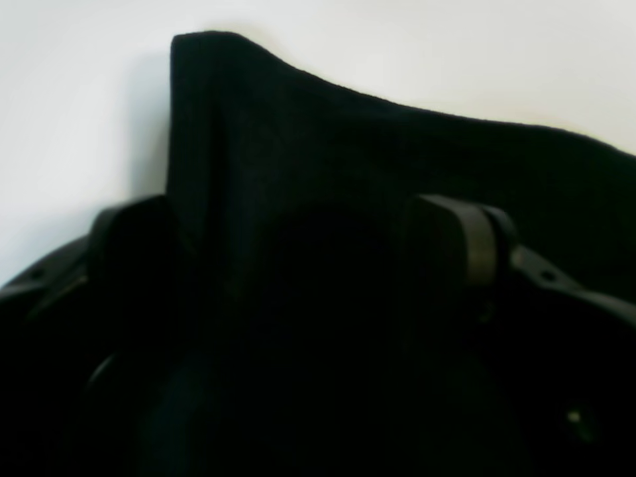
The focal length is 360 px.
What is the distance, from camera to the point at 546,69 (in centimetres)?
18.3

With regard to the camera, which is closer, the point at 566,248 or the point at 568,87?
the point at 566,248

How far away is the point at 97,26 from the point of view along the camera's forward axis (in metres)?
0.150

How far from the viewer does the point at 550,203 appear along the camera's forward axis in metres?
0.135

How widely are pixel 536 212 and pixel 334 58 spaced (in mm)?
106

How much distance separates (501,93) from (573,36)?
64 mm

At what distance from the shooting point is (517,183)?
13.6 centimetres

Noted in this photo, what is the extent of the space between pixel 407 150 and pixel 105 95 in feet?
0.396

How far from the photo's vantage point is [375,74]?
0.165m

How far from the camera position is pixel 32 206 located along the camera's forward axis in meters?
0.123

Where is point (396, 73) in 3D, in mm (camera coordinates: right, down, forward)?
(36, -76, 167)

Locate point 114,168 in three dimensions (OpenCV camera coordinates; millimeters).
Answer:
(-77, -26, 132)

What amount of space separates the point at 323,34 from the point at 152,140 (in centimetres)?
9.4

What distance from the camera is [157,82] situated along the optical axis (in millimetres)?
144

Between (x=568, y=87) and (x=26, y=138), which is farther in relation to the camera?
(x=568, y=87)

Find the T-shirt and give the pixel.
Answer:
(365,153)

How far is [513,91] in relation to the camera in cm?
17.5
